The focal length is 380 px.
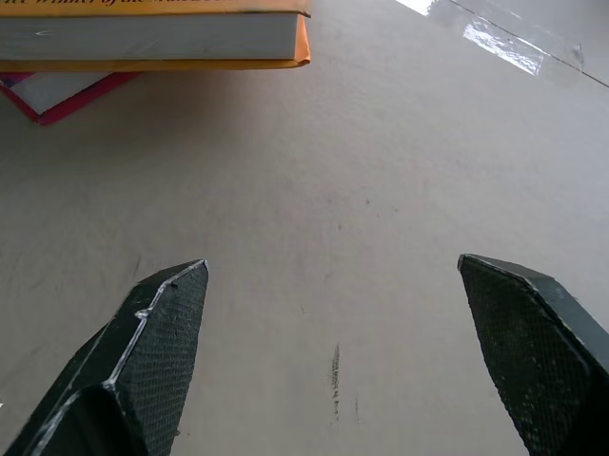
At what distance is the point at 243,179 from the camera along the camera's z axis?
0.536 feet

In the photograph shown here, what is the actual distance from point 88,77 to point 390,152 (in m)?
0.15

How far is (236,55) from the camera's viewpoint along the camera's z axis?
15.6 cm

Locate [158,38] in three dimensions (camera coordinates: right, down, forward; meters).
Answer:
(-0.054, -0.074, 0.143)

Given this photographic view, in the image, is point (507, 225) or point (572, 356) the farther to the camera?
point (507, 225)

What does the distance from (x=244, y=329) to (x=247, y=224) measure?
0.141ft

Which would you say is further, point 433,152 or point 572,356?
point 433,152

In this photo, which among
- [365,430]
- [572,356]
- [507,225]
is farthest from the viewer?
[507,225]

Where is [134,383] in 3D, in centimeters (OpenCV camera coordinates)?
(-2.7, 2.5, 6.0)

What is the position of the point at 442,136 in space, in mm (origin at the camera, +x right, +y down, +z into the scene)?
(78, -50, 202)

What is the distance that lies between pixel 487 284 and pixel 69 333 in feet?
0.42

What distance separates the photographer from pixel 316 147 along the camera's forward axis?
178 mm

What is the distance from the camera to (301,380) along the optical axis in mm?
127

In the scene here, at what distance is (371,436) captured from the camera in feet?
0.40

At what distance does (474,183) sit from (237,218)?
0.395ft

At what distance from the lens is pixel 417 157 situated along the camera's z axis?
0.19 m

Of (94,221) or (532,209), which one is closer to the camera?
(94,221)

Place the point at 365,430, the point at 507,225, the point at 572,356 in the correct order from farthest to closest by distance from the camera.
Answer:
the point at 507,225 > the point at 365,430 > the point at 572,356

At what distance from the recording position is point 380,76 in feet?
0.72

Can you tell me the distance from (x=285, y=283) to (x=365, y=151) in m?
0.08

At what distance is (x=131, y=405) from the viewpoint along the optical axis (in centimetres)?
5.9

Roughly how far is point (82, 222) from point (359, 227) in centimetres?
11.1

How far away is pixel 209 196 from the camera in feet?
0.52
